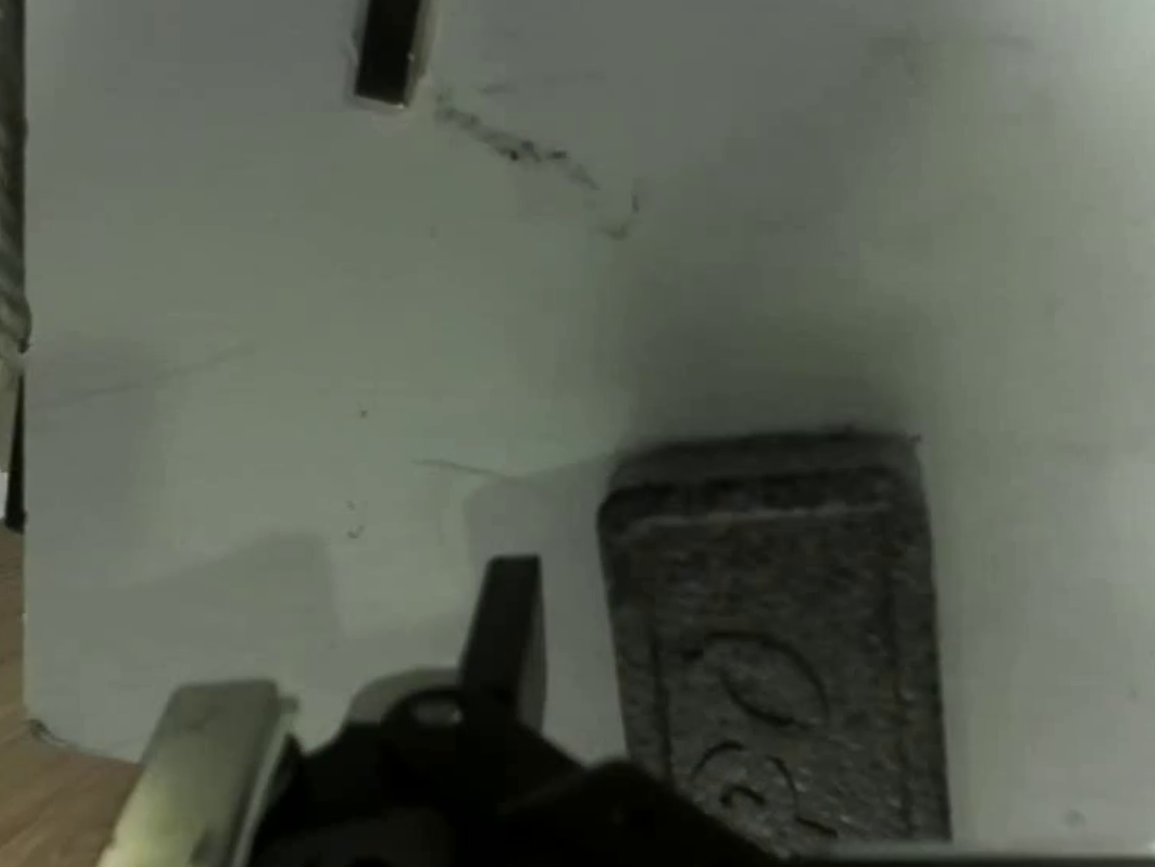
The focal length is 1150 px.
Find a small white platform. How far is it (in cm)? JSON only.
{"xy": [282, 368], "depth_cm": 21.1}
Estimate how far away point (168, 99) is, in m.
0.21
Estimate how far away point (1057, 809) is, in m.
0.20
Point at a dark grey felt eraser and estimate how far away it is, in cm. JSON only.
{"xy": [773, 618], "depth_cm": 17.7}
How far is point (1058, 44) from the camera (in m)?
0.18
